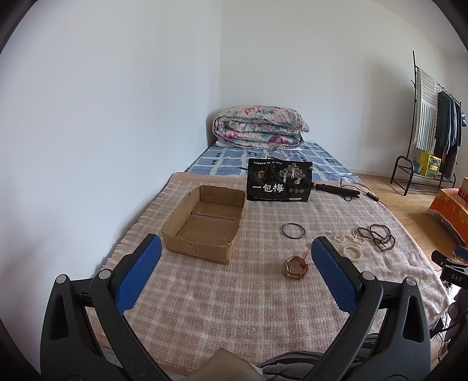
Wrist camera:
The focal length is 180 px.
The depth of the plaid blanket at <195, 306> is 0.283 meters.
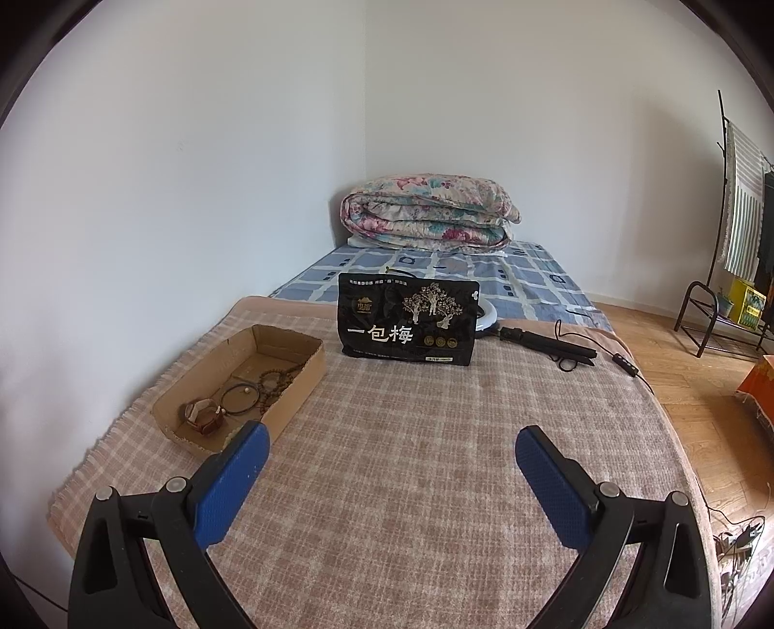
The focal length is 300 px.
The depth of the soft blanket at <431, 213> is 1.142 meters.
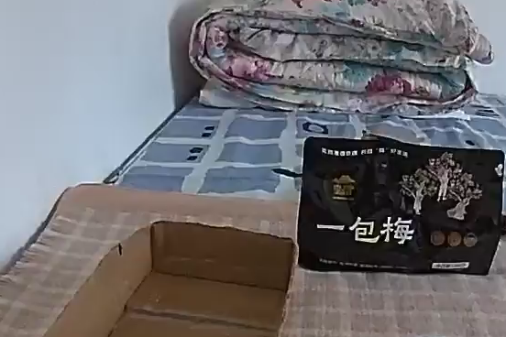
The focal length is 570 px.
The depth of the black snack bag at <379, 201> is 0.619 meters.
